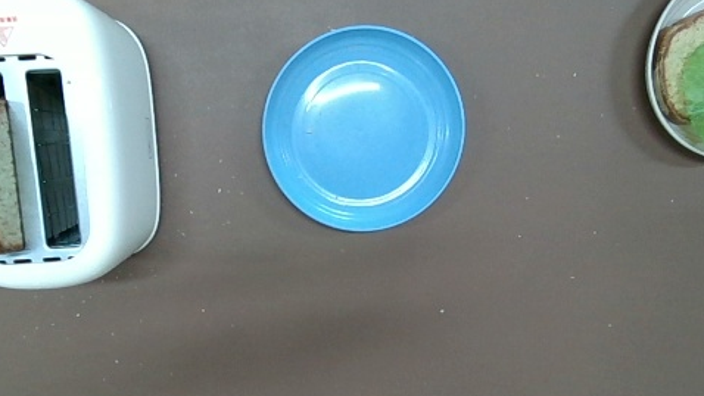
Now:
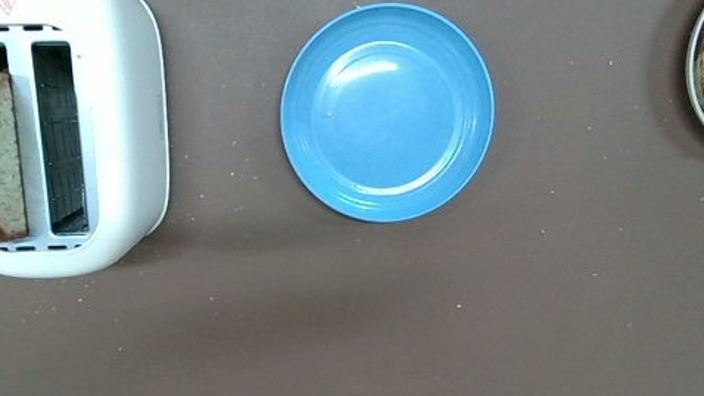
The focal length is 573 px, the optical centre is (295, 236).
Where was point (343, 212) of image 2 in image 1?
[326, 223]
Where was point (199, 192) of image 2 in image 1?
[189, 208]
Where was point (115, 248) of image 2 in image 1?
[108, 259]
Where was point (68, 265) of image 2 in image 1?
[63, 276]
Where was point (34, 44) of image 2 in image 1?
[28, 73]
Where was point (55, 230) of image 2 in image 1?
[50, 243]
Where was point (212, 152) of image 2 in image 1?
[200, 170]
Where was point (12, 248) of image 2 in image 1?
[10, 260]
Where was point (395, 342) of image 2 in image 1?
[382, 348]
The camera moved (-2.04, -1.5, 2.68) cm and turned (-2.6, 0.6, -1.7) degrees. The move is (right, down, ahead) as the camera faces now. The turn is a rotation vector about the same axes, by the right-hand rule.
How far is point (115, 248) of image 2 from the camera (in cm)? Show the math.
In image 1: (108, 259)
Lens distortion: small
Without the rotation = (108, 259) rotated by (2.6, -0.6, 1.7) degrees = (101, 227)
Shift in y = 227 − 248 = -21 px
Pixels from centre = 227 − 236 = -9 px
Depth = (focal length × move down − pixels from centre × move ahead) ÷ shift = (573 × (-1.5) − (-9) × 2.68) ÷ (-21) = (-859.5 − (-24.12)) ÷ (-21) = -835.38 ÷ (-21) = 39.8 cm
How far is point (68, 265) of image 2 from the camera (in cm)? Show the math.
In image 1: (63, 276)
Lens distortion: small
Without the rotation = (63, 276) rotated by (2.6, -0.6, 1.7) degrees = (56, 243)
Shift in y = 243 − 265 = -22 px
Pixels from centre = 243 − 236 = 7 px
Depth = (focal length × move down − pixels from centre × move ahead) ÷ shift = (573 × (-1.5) − 7 × 2.68) ÷ (-22) = (-859.5 − 18.76) ÷ (-22) = -878.26 ÷ (-22) = 39.9 cm
